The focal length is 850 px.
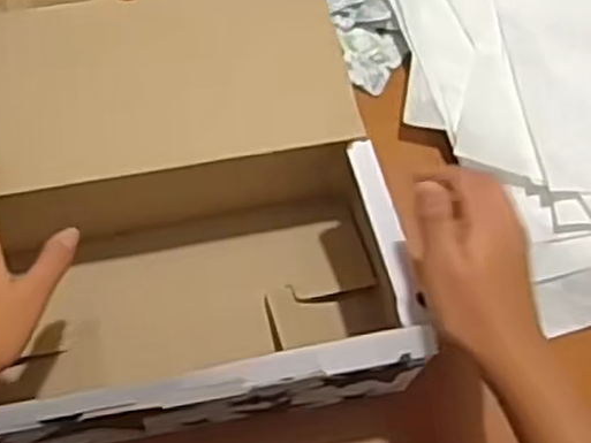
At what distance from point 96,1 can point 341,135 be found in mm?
198

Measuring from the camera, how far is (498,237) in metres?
0.506

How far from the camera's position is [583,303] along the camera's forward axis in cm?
63.5

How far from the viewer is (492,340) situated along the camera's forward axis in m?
0.468

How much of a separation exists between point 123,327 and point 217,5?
0.239 m

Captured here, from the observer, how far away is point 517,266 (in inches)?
19.90

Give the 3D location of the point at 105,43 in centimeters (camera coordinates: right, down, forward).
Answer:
(-13.5, -12.6, 58.2)

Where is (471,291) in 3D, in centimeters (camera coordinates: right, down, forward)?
(9.3, 3.7, 47.7)

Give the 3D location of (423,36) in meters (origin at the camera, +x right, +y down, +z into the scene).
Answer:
(0.102, -0.150, 0.692)

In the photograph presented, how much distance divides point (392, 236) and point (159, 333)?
184 mm

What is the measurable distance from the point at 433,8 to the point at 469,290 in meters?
0.306

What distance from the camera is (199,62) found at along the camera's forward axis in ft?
1.939

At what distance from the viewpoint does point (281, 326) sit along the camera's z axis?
0.596 meters

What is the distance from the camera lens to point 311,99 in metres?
0.585

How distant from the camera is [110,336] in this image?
593 mm

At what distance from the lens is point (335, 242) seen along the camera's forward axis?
24.65 inches

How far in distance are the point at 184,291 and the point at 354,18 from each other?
277 mm

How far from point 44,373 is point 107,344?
4.8 cm
